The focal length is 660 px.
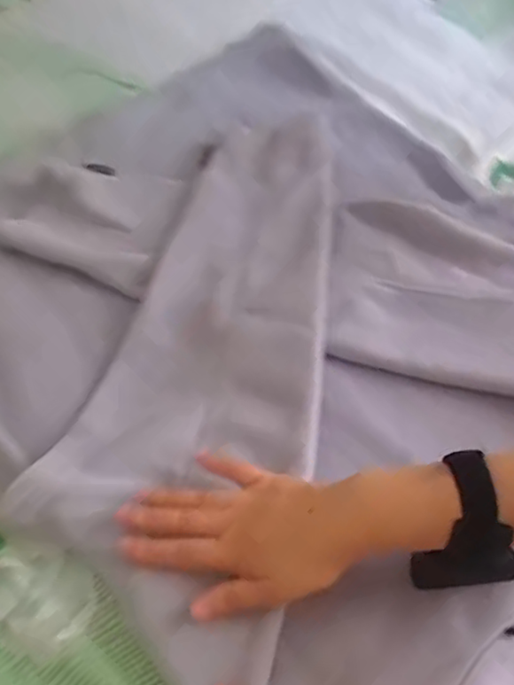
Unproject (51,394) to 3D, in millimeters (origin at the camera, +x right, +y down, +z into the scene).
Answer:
(-164, 47, 553)

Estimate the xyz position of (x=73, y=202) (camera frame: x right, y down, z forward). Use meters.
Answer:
(-0.164, -0.120, 0.664)

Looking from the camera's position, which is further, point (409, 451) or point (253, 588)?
point (409, 451)

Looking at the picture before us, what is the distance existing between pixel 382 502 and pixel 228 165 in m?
0.41

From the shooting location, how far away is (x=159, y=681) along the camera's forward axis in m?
0.40

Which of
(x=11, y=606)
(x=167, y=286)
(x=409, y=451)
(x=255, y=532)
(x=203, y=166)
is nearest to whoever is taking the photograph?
(x=255, y=532)

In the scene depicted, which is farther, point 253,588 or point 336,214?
point 336,214

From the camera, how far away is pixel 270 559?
39.0cm

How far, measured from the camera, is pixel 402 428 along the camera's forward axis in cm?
50.6

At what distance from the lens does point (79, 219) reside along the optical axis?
0.66 metres

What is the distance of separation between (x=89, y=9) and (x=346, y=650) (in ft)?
2.79

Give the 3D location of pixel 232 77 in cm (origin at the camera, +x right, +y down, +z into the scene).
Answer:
(-2.0, -26.4, 76.4)

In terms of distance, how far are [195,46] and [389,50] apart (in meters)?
0.24

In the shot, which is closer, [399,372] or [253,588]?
[253,588]

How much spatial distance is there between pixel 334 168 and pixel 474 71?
224 mm

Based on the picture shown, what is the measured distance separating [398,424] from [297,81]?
0.40 metres

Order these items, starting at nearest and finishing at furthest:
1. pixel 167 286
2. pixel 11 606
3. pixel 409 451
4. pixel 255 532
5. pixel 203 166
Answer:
pixel 255 532, pixel 11 606, pixel 409 451, pixel 167 286, pixel 203 166

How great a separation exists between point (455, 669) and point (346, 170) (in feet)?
1.60

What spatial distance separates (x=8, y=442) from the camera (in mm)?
520

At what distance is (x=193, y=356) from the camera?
561mm

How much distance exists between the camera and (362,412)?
0.51 metres

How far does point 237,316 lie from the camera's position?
0.57 m

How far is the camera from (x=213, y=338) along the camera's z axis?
22.37 inches
